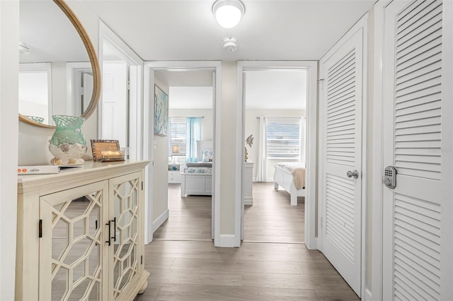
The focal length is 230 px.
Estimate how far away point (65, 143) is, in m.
1.219
